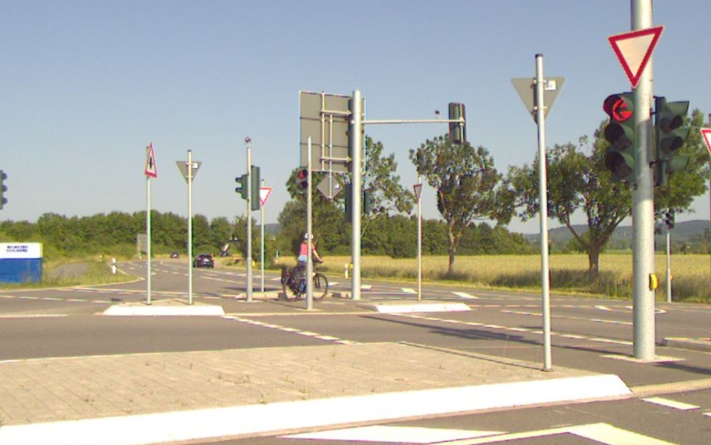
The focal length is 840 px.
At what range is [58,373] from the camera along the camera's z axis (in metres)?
7.51

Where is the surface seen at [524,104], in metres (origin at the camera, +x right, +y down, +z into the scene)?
(1.80, -1.22, 9.00)

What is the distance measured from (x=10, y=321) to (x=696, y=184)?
38.8m

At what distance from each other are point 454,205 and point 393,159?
1514cm

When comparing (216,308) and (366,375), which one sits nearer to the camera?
(366,375)

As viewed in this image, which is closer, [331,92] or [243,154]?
[243,154]

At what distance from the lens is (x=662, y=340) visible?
41.1 feet

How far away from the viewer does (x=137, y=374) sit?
7.66 meters

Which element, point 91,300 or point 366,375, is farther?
point 91,300

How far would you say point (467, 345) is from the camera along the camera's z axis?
1173cm

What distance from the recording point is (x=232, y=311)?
16.9m

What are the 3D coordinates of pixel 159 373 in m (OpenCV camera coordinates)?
(-1.82, 1.34, 7.66)

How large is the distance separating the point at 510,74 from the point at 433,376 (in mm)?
3259

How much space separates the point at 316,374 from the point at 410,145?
2010 inches

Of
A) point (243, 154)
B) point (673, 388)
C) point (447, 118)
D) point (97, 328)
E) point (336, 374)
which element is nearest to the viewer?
point (336, 374)

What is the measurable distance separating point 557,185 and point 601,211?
3.62 m

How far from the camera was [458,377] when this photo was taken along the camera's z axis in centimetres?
792

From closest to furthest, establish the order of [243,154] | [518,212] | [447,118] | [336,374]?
[336,374]
[243,154]
[447,118]
[518,212]

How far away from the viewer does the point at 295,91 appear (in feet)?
81.7

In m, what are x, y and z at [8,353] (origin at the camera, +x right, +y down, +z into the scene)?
(-3.77, 1.37, 8.97)

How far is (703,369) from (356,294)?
48.0 feet

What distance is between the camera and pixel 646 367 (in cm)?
962

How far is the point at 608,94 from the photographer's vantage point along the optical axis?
1133 centimetres
